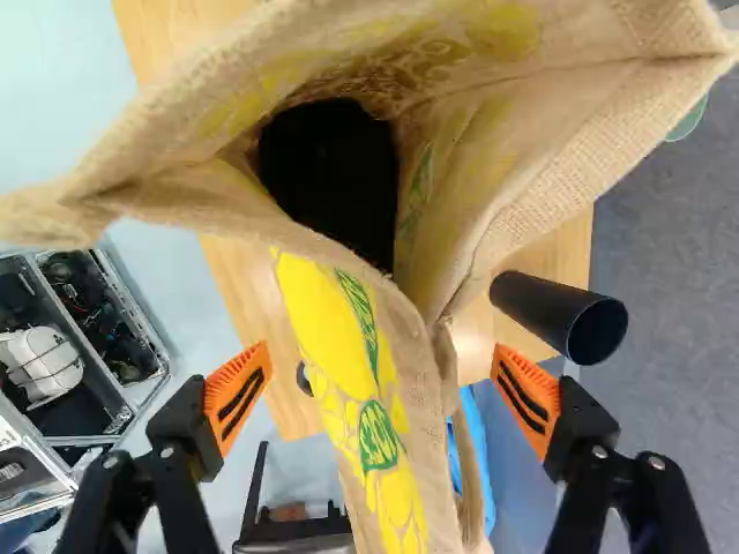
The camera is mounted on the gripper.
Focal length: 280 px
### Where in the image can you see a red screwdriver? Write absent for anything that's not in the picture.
absent

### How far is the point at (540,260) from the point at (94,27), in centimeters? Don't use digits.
one hundred thirty-four centimetres

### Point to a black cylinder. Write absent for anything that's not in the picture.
(542,309)

